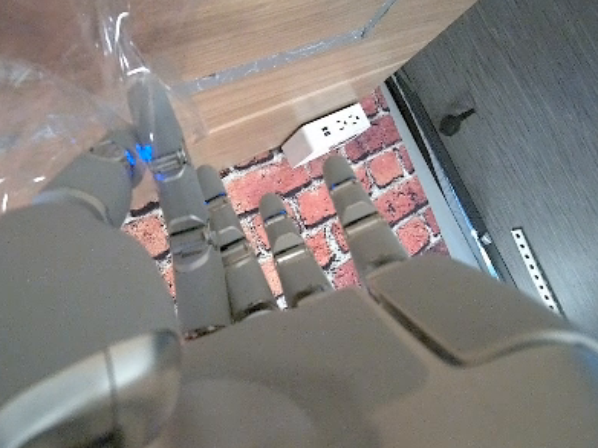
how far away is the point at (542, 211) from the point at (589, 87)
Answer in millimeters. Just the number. 443
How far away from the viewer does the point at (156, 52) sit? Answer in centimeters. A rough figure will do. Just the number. 19
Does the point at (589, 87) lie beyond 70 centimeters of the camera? Yep.
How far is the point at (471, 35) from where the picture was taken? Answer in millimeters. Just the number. 1587
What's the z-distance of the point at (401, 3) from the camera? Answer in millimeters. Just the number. 359
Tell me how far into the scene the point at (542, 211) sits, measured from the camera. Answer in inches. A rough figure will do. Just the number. 65
